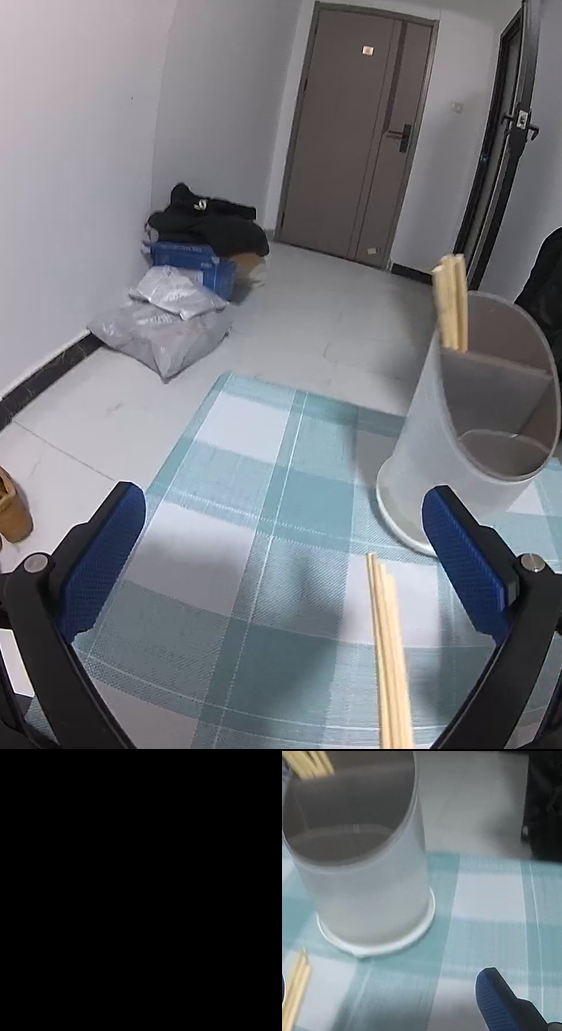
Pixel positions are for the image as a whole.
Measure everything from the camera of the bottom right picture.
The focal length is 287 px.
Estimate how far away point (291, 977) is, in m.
0.24
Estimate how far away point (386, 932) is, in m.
0.23
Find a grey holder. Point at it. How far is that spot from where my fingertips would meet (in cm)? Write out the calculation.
Where the fingertips would meet: pixel (383, 971), depth ≈ 12.9 cm
Grey holder: pixel (360, 858), depth ≈ 17.9 cm
Ahead = object depth - fingertip depth = 17.9 - 12.9 = 5.0 cm
Right of the fingertips ≈ -1.5 cm
Down from the fingertips ≈ -5.8 cm
Total distance = √(ahead² + right² + down²) = √(5.0² + (-1.5)² + (-5.8)²) = 7.8 cm
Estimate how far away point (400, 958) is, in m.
0.24
